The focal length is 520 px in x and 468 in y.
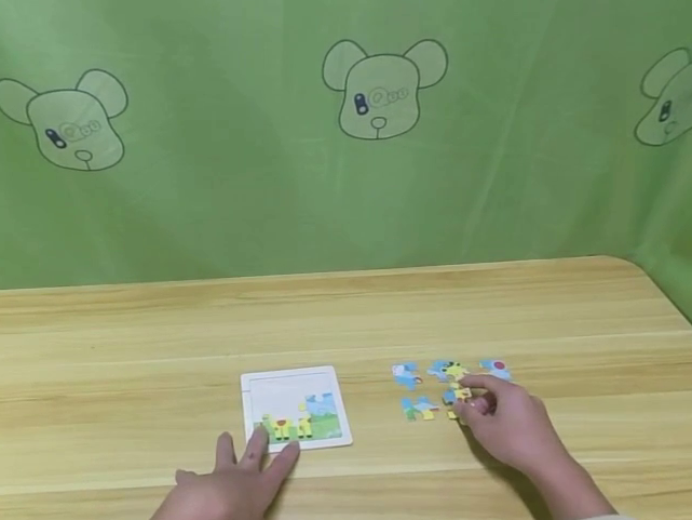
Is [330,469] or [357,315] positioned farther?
[357,315]

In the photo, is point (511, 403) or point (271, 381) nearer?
point (511, 403)

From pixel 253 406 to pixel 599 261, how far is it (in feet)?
1.745

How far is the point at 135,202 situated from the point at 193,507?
38.7cm

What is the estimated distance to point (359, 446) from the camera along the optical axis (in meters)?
0.529

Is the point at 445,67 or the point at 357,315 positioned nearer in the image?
the point at 445,67

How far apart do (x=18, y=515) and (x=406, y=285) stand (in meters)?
0.533

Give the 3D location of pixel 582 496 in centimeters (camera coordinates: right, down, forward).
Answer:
(18.3, 20.7, 42.6)

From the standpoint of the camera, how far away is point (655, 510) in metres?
0.508

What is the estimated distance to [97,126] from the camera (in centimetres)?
51.1

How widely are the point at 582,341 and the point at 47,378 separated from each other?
63.7cm

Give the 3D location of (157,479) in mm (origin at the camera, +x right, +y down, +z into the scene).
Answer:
(-185, 241, 479)

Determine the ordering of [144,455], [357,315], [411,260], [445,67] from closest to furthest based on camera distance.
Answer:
[144,455]
[445,67]
[357,315]
[411,260]

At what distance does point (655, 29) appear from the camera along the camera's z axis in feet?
1.896

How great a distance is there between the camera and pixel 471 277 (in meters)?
0.747

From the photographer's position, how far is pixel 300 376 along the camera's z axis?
0.593 m

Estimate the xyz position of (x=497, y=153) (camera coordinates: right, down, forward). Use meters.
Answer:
(0.172, -0.136, 0.656)

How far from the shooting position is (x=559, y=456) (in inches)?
18.27

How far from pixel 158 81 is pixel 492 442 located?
48.7 centimetres

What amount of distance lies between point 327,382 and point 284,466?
0.130 m

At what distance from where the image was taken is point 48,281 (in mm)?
675

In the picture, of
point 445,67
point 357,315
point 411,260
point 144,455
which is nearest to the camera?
point 144,455

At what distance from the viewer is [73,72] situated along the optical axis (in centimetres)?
47.2
